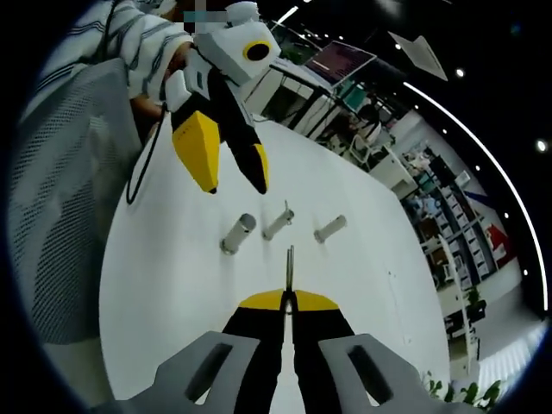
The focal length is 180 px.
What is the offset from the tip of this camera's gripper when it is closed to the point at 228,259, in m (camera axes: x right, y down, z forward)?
(-0.074, -0.002, 0.092)

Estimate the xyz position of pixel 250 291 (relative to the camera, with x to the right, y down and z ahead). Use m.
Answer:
(-0.042, 0.098, 0.208)

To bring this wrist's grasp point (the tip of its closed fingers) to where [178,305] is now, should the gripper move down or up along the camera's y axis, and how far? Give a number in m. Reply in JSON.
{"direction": "down", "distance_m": 0.037}

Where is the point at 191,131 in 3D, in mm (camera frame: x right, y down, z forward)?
(-54, -46, 89)

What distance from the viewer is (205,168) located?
0.320ft

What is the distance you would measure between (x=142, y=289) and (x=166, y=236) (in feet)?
0.231

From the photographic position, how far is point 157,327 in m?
0.122

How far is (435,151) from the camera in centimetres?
370.9

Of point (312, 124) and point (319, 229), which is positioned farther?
point (312, 124)

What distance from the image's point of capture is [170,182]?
0.731ft

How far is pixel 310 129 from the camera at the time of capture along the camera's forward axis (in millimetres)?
1984

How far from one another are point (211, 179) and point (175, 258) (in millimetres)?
133

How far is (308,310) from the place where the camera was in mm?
84

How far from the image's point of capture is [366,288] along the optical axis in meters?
0.336

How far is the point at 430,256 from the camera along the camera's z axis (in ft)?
11.285

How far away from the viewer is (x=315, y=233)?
337 millimetres

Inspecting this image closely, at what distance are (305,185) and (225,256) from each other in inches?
10.22

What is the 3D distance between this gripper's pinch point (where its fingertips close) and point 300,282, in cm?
14.0

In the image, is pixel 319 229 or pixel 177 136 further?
pixel 319 229

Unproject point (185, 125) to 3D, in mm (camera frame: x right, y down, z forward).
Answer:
(-58, -50, 88)

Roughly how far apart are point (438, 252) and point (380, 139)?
3372 mm

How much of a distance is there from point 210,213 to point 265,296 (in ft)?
0.567

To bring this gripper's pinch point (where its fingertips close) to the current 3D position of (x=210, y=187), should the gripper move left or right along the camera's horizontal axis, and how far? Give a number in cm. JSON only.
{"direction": "left", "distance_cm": 4.8}

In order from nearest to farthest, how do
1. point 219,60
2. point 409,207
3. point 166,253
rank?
point 219,60, point 166,253, point 409,207

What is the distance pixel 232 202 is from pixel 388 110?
622.8cm

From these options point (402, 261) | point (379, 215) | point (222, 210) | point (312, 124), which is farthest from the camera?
point (312, 124)
